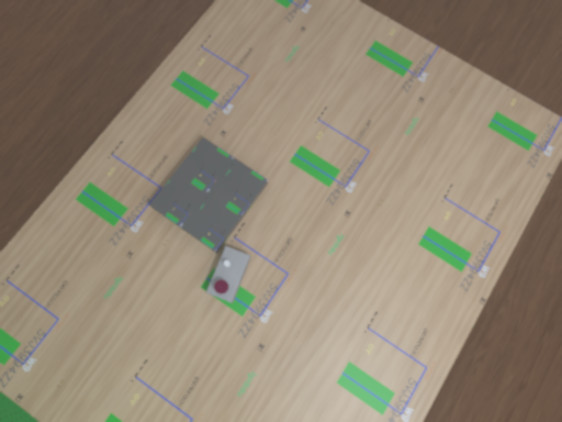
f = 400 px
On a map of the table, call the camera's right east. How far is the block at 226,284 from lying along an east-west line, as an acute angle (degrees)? Roughly 69 deg
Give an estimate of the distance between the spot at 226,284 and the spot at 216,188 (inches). Roughly 6.1 in
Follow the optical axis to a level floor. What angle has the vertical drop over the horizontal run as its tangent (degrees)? Roughly 76 deg
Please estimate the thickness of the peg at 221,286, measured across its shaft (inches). Roughly 0.8 in
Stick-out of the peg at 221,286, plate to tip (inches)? Roughly 0.6 in
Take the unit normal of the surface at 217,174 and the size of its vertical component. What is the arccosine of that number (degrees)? Roughly 0 deg
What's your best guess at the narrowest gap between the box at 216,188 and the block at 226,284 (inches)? Roughly 0.3 in
